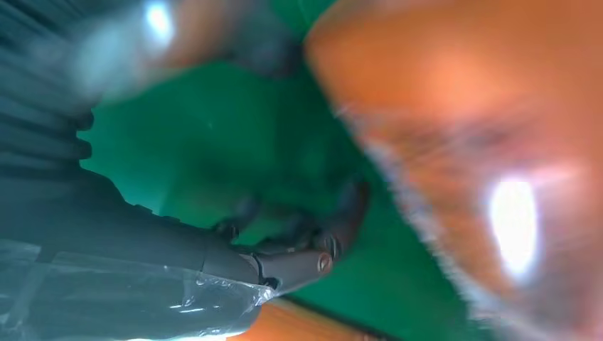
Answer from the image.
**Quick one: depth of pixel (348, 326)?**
Pixel (348, 326) sits about 9.6 inches away.

